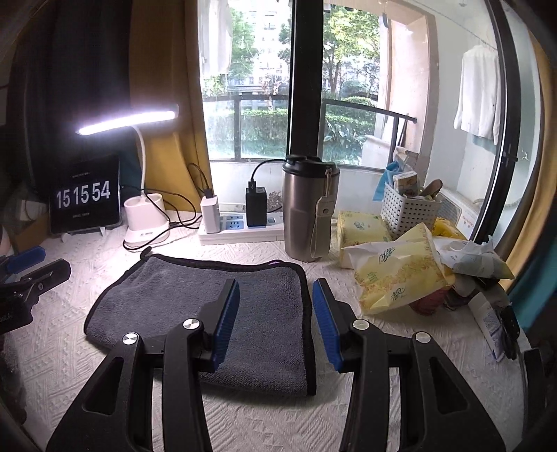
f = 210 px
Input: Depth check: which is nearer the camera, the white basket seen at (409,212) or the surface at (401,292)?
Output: The surface at (401,292)
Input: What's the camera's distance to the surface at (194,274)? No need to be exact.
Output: 0.31 metres
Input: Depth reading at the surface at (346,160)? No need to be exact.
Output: 2.08 metres
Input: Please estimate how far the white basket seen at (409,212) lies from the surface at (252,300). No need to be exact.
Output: 0.30 metres
